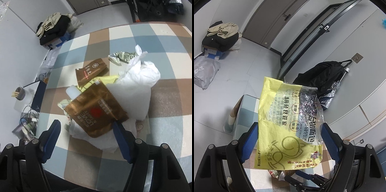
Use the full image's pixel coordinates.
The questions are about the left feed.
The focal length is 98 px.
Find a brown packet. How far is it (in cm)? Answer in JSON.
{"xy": [92, 71], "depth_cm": 17.3}
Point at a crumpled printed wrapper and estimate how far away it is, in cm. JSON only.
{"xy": [121, 57], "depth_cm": 16.2}
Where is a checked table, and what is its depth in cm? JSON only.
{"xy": [164, 128], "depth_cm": 10.0}
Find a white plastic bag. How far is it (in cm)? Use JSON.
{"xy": [137, 87], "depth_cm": 10.4}
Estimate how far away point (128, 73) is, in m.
0.115
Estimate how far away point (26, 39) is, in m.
0.849
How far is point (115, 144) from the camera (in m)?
0.113
